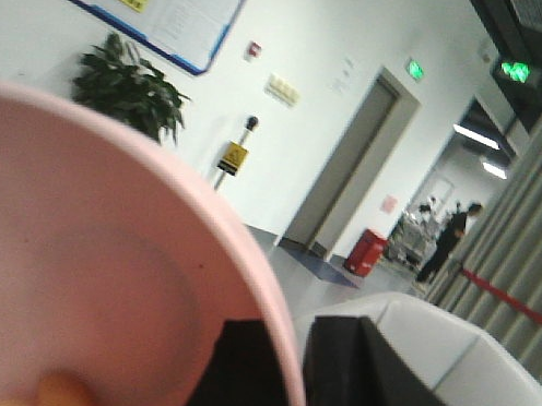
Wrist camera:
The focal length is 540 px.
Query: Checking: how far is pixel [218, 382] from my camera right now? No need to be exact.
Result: 10 cm
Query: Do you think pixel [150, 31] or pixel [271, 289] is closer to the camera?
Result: Pixel [271, 289]
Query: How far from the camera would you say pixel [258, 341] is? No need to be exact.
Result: 11 cm
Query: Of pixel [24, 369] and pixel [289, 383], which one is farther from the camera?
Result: Pixel [24, 369]
